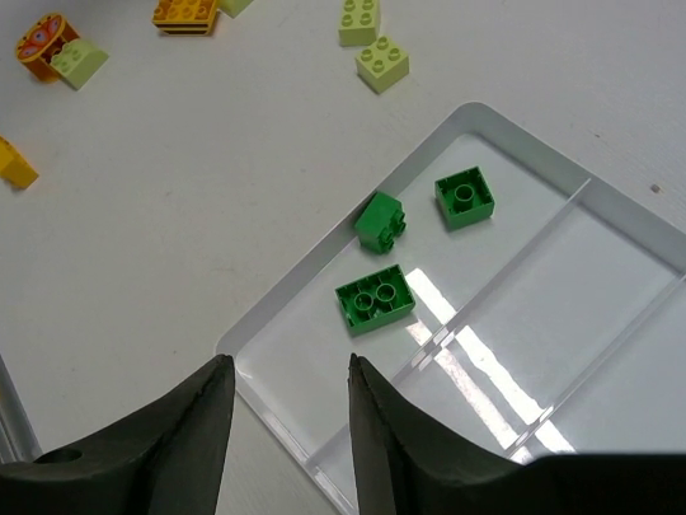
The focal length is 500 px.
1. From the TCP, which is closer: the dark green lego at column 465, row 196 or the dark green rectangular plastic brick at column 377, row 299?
The dark green rectangular plastic brick.
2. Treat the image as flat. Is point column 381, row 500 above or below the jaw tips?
Below.
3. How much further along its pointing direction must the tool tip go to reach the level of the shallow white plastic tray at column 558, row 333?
11.6 cm.
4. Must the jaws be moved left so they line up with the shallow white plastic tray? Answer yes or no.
No.
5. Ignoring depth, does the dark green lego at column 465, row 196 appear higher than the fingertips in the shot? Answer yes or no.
Yes.
